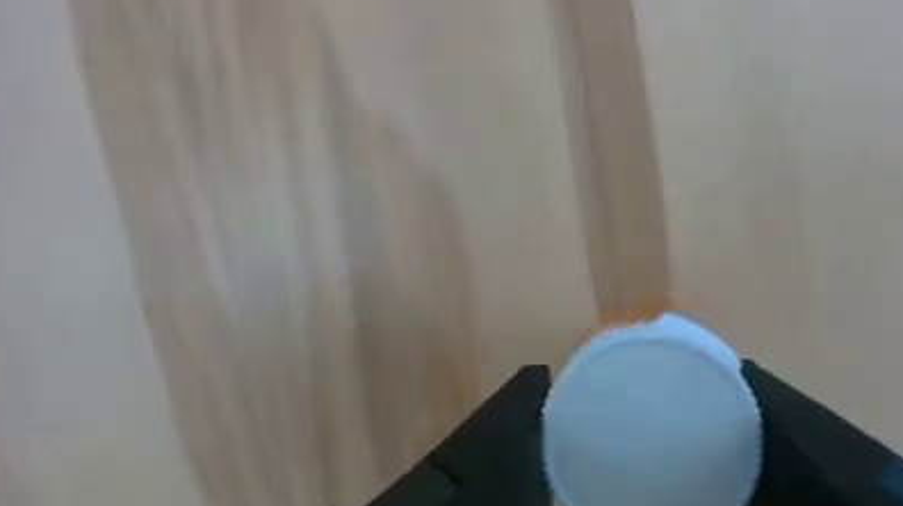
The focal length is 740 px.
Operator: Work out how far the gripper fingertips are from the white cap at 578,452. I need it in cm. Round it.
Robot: 3 centimetres
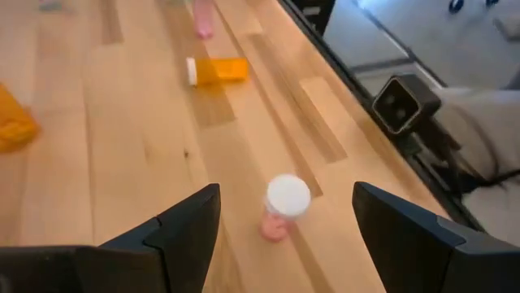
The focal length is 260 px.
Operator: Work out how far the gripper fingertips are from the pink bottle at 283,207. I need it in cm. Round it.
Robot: 4 centimetres
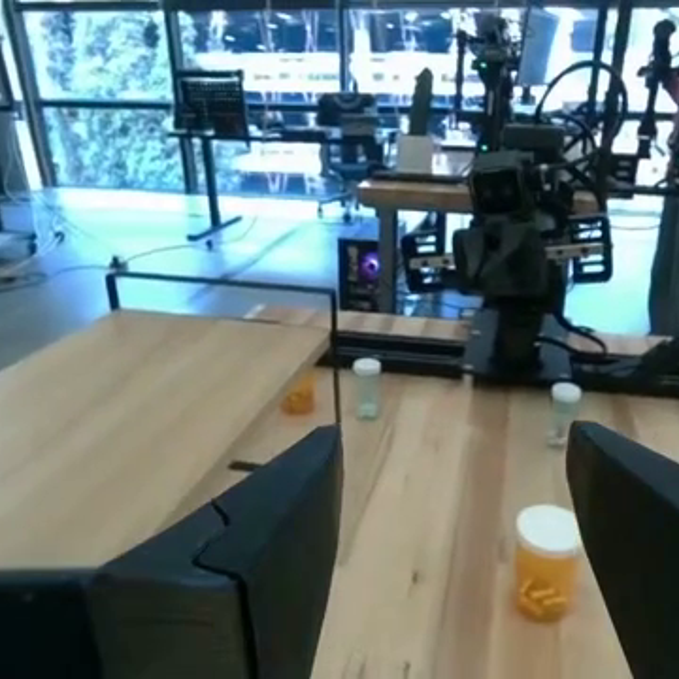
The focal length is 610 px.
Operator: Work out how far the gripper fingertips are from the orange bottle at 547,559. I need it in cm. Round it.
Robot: 31 centimetres
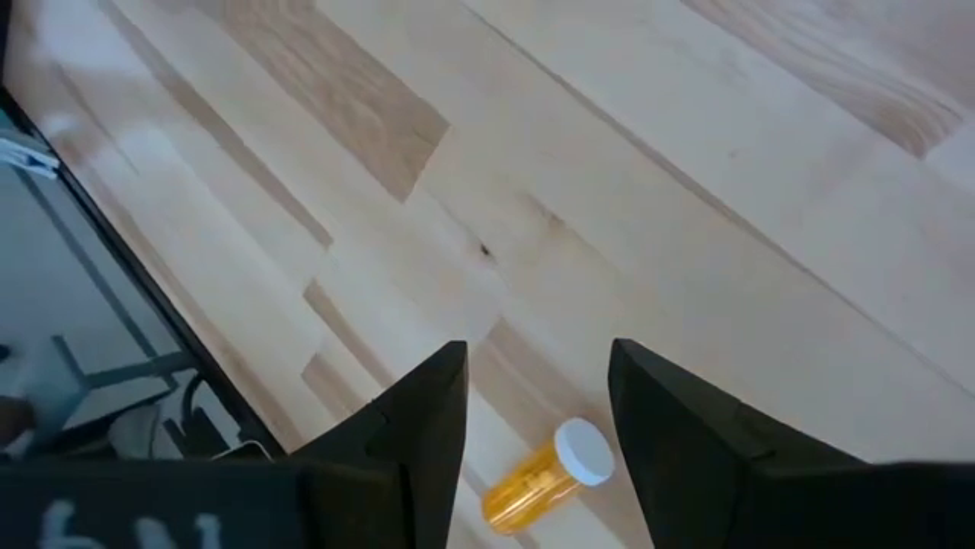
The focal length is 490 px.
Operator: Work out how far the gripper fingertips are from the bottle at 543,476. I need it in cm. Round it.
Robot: 12 centimetres
